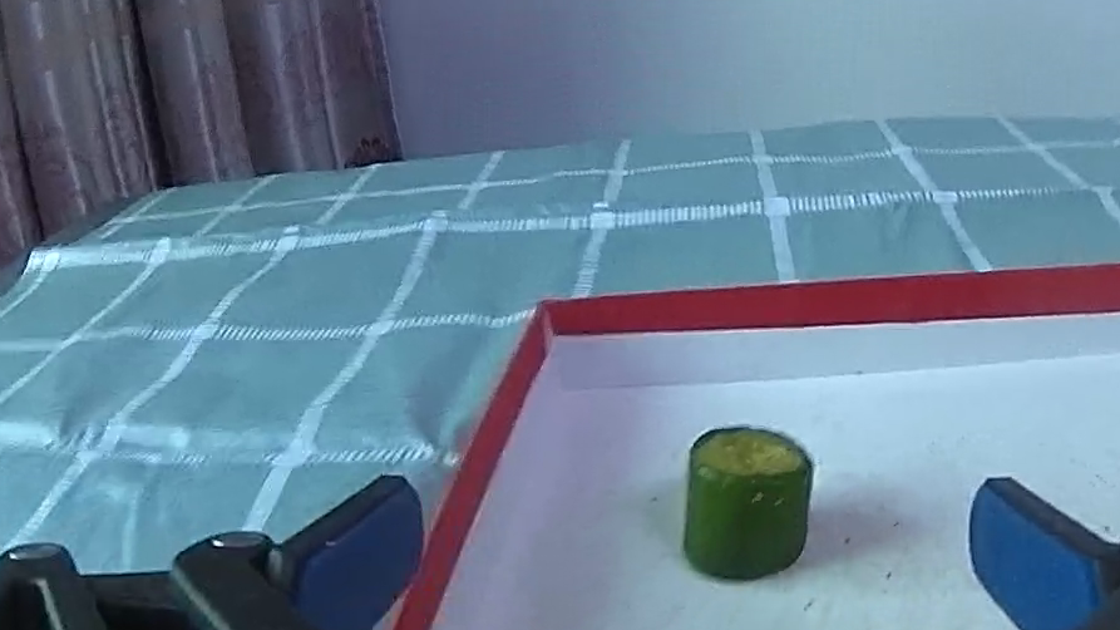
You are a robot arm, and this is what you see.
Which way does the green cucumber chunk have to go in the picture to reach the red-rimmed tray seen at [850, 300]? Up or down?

up

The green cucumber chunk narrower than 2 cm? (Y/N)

N

